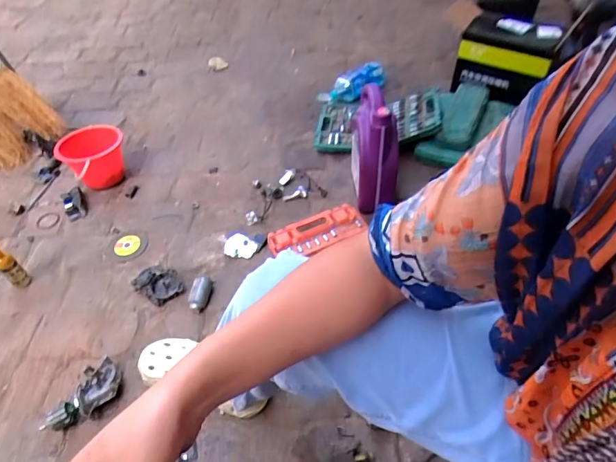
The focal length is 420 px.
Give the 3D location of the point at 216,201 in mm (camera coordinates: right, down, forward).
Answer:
(-241, -78, 1122)

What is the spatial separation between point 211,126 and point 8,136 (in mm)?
584

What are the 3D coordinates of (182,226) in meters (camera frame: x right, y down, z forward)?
(-0.319, -0.011, 1.076)

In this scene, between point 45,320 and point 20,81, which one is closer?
point 45,320

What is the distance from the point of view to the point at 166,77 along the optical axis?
1492mm

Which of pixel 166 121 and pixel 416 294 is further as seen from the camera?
pixel 166 121

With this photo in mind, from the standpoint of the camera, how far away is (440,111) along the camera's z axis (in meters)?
1.22

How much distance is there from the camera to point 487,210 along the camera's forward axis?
11.88 inches

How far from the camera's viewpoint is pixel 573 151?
24.4cm

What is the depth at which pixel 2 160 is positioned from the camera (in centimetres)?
124.8

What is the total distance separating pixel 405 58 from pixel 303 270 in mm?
1353

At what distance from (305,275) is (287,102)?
3.694 feet

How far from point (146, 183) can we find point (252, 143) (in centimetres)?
32.2

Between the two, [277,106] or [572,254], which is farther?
[277,106]

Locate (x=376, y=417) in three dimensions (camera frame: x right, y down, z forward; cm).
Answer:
(7.9, 21.4, 48.7)

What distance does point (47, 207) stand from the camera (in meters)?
1.16

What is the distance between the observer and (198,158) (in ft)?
3.92

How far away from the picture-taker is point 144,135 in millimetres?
1338

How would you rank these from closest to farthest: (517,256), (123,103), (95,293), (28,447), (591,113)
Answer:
1. (591,113)
2. (517,256)
3. (28,447)
4. (95,293)
5. (123,103)

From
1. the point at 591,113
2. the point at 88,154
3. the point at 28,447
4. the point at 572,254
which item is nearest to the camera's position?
the point at 591,113

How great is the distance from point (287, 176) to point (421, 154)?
376mm

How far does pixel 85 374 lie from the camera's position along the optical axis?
0.82 m

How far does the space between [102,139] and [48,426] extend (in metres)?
0.71
